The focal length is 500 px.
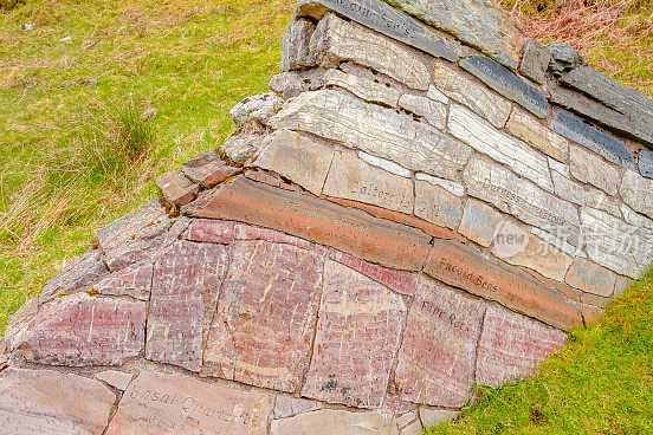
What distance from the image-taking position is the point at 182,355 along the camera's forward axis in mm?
2859

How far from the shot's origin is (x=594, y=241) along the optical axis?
165 inches

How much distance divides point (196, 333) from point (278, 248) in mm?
710

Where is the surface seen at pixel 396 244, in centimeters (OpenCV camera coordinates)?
(46, 18, 340)

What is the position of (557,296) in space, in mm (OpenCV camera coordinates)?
(1724, 598, 3932)

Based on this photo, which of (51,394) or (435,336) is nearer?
(51,394)

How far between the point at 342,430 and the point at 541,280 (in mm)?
1904

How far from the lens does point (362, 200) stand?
336cm

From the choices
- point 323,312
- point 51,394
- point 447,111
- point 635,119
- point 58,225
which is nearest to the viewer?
point 51,394

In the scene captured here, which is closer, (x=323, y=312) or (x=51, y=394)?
(x=51, y=394)

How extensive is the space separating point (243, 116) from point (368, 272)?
1.59 metres

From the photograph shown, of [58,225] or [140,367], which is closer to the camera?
[140,367]

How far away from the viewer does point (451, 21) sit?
4.13m

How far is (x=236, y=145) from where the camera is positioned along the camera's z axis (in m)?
3.51

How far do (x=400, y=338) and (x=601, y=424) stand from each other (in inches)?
51.9

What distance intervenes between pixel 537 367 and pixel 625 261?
1.31m

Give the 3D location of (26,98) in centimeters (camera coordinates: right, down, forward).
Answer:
(-489, -194, 791)

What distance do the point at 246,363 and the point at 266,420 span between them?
36cm

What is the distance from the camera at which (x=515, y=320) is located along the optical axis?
146 inches

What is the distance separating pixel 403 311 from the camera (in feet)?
10.9

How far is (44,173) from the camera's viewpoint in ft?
20.1

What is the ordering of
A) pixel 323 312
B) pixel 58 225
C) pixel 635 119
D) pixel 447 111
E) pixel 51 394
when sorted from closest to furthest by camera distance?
pixel 51 394 → pixel 323 312 → pixel 447 111 → pixel 635 119 → pixel 58 225

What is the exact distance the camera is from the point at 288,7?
32.5ft
